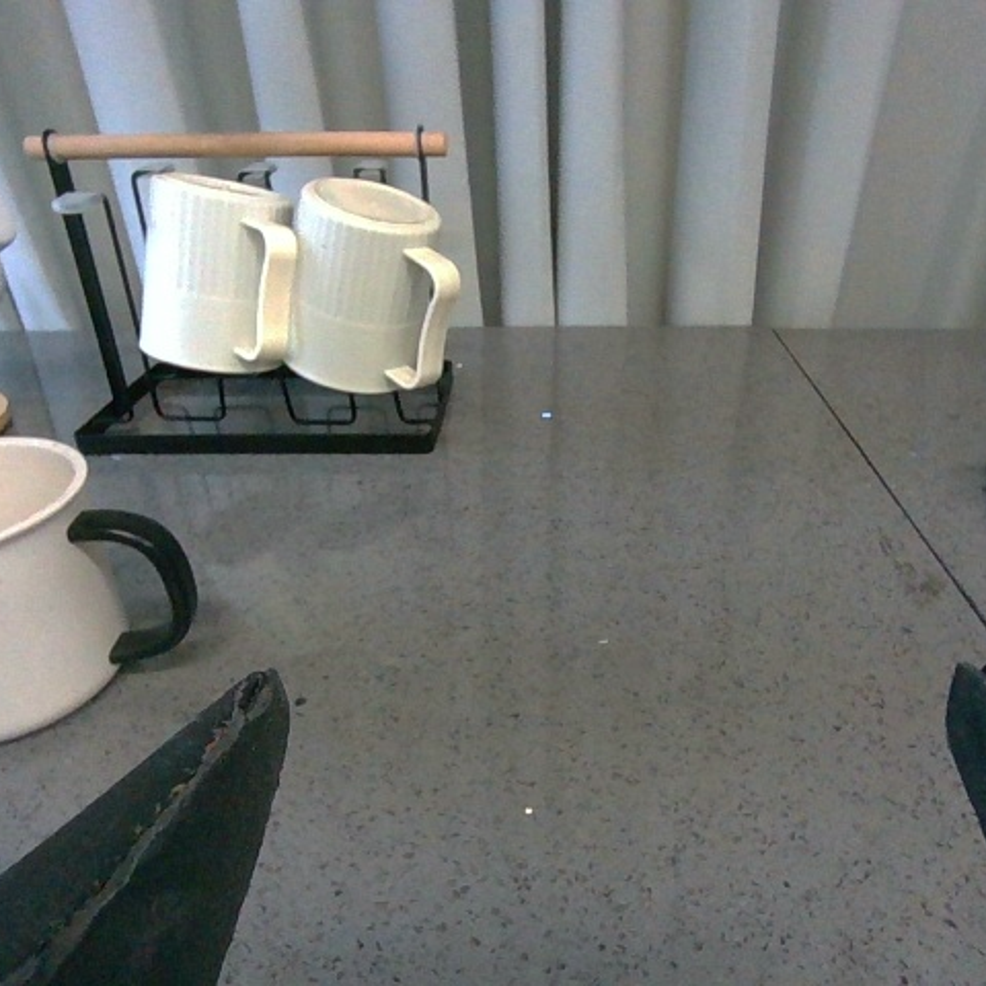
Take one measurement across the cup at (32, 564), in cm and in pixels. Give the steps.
Actual size ≈ 11.5 cm
Endpoints: (32, 440), (32, 730)
Size in the image = 730 - 440 = 290 px
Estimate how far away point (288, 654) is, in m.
0.35
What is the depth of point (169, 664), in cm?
34.3
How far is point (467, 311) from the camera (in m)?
0.74
